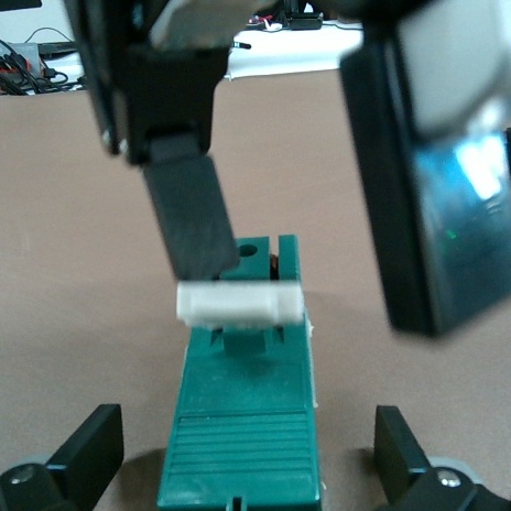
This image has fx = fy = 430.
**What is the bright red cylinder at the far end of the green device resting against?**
The cylinder on the green device is white, not red, and a dark gripper finger is touching or right beside it.

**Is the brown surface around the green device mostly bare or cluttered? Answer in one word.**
Bare

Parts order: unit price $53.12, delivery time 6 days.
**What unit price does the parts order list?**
The parts order lists a unit price of $53.12.

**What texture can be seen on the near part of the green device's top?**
It has a series of raised parallel ridges running across it.

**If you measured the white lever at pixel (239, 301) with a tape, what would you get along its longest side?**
About 3.8cm, I think.

